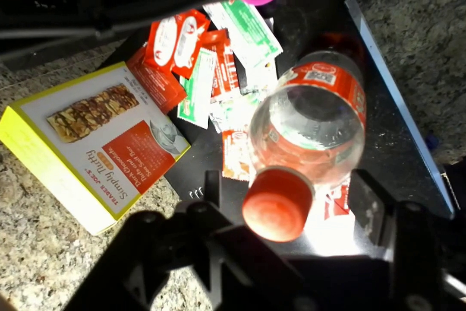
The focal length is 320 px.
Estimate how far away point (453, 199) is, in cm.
51.3
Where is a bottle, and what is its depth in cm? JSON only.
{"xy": [306, 130], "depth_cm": 16.9}
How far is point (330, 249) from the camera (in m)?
0.421
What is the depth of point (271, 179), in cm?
14.1
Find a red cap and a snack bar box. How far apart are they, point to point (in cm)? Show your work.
Red cap: at (279, 195), depth ≈ 13.4 cm
Snack bar box: at (89, 134), depth ≈ 31.2 cm
Gap in the image plane ≈ 16.3 cm
Depth gap = 31.2 − 13.4 = 17.8 cm
Straight-line distance = √(gap in the image plane² + depth gap²) = √(16.3² + 17.8²) = 24.1 cm
